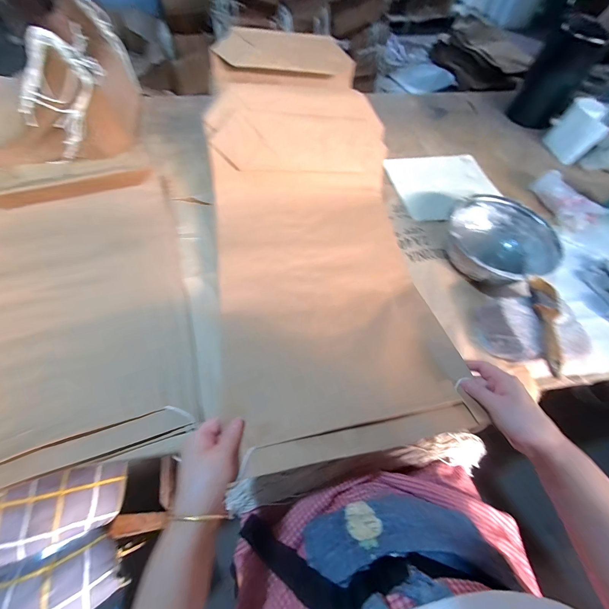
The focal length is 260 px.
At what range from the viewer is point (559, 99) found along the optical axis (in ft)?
2.920

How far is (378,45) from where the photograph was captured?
1.881 meters

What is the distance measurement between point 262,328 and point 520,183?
876 mm

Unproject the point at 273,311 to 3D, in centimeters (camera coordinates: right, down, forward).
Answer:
(-5.1, 1.2, 43.2)

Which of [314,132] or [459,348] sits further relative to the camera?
[314,132]

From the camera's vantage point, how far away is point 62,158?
25.35 inches

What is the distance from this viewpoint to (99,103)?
0.596 metres

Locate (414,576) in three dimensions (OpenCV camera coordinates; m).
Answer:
(0.106, 0.263, 0.251)

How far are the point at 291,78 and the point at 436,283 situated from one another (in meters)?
0.634

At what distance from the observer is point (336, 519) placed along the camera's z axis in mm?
346

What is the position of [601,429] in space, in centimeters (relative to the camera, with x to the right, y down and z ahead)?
(128.5, 54.0, 112.4)

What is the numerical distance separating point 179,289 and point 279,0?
2.140 metres

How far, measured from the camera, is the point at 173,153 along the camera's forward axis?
68.8 centimetres

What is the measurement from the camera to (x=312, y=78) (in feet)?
2.237

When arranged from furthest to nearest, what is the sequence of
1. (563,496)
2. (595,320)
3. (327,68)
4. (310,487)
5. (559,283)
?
(327,68) → (559,283) → (595,320) → (310,487) → (563,496)

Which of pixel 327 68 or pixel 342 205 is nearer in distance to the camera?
pixel 342 205

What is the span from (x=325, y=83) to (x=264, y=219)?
1.545ft

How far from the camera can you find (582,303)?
1.765 ft

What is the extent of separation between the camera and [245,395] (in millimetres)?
354

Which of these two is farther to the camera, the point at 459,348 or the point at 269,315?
the point at 459,348

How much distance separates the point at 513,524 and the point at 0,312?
93.9cm

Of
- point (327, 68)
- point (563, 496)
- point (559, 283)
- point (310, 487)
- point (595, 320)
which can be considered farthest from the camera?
point (327, 68)

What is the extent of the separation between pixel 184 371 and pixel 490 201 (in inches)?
28.64
